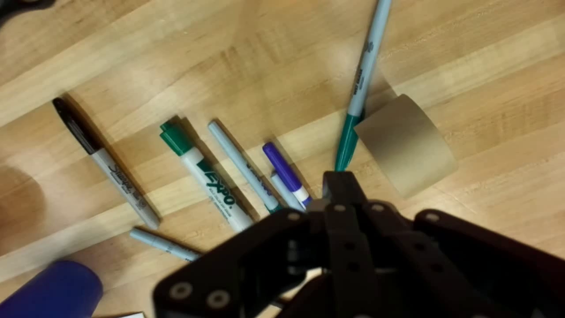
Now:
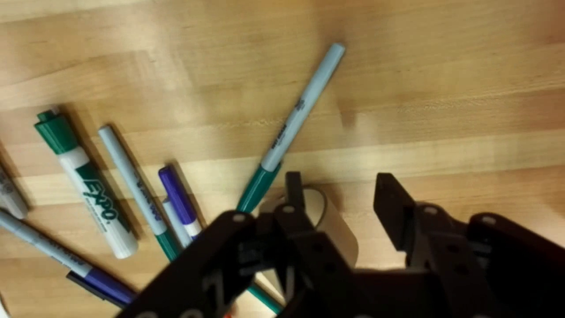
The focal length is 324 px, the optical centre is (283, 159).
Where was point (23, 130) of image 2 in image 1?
[146, 148]
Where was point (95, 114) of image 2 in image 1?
[202, 115]
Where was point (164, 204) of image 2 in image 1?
[272, 178]
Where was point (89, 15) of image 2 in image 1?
[186, 32]
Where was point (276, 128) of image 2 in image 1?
[352, 77]
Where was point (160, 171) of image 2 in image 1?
[263, 147]
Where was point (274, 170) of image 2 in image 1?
[360, 114]
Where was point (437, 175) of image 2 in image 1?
[509, 73]
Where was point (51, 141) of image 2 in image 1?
[174, 144]
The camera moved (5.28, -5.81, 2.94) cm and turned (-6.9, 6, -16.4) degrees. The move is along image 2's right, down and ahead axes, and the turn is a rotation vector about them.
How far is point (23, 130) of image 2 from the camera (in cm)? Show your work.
In image 1: (146, 148)
Lens distortion: small
Without the rotation = (146, 148) rotated by (6.9, -6, 16.4) degrees = (117, 61)
Shift in x = 117 - 23 = 94 px
Pixels from centre = 117 - 283 = -166 px
Depth = (focal length * move right - pixels from centre * move ahead) / shift = (324 * 5.28 - (-166) * 2.94) / 94 = (1710.72 - (-488.04)) / 94 = 2198.76 / 94 = 23.4 cm
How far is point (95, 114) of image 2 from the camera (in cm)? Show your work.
In image 1: (202, 115)
Lens distortion: small
Without the rotation = (202, 115) rotated by (6.9, -6, 16.4) degrees = (185, 45)
Shift in x = 185 - 95 = 90 px
Pixels from centre = 185 - 283 = -98 px
Depth = (focal length * move right - pixels from centre * move ahead) / shift = (324 * 5.28 - (-98) * 2.94) / 90 = (1710.72 - (-288.12)) / 90 = 1998.84 / 90 = 22.2 cm
